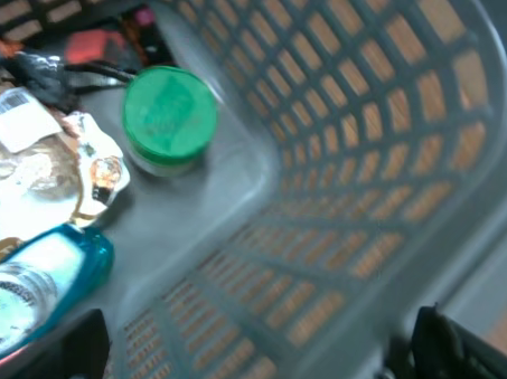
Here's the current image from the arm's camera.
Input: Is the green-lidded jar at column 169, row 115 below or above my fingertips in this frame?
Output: above
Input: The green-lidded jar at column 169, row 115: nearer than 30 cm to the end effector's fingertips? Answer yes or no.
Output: yes
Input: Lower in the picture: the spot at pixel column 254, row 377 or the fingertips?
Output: the spot at pixel column 254, row 377
